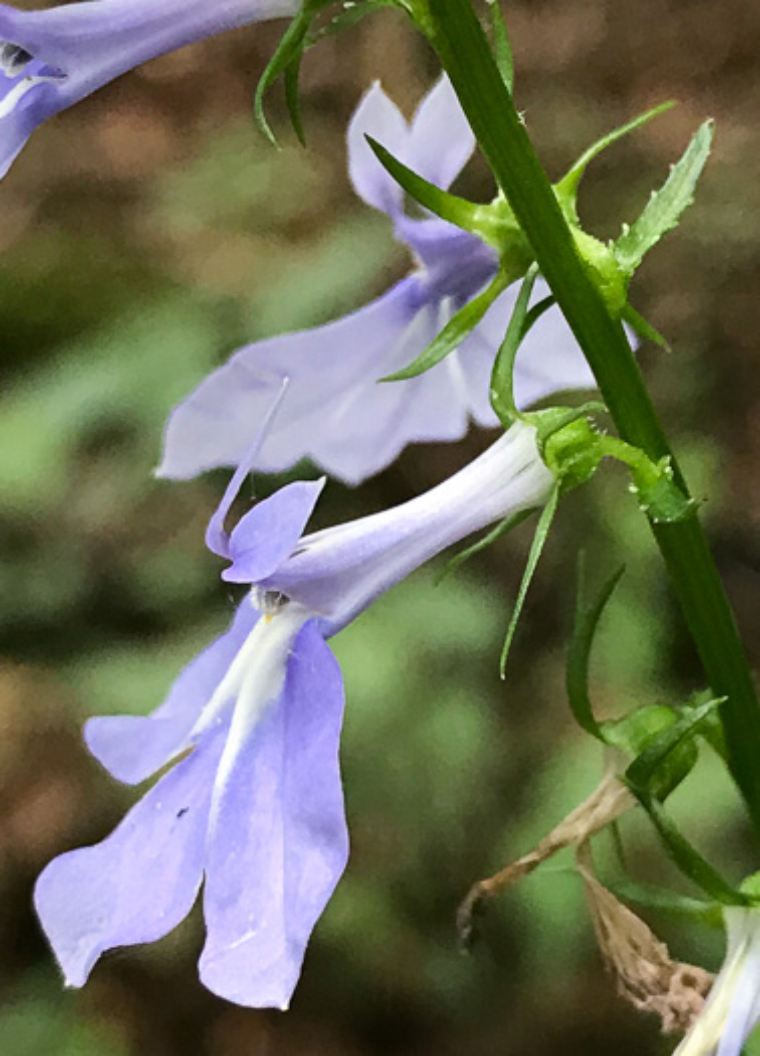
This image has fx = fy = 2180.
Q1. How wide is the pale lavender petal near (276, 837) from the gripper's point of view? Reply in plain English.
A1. Approximately 0.5 centimetres.

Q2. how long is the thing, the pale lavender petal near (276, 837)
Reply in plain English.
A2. 1.3 centimetres end to end.

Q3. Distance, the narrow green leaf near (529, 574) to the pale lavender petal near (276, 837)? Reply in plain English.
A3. About 1.3 centimetres apart.

